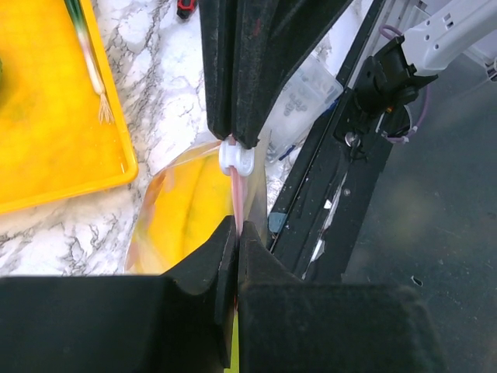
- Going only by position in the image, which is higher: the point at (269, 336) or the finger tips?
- the finger tips
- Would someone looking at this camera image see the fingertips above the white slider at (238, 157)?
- no
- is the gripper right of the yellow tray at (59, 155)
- yes
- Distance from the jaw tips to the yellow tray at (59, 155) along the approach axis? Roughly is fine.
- ~9 in
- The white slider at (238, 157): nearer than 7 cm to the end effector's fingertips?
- yes
